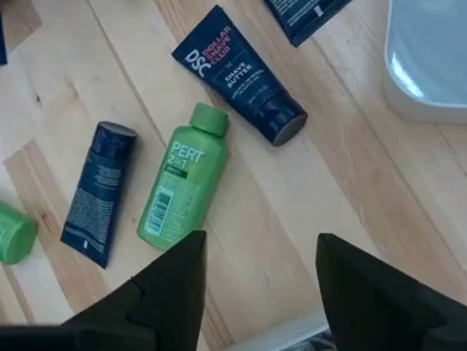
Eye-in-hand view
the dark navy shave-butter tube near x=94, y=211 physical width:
3.3 centimeters
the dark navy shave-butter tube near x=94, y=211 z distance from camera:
27.7 centimeters
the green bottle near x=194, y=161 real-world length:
9.6 centimeters
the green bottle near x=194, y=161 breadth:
3.8 centimeters
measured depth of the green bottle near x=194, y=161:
24.6 centimeters
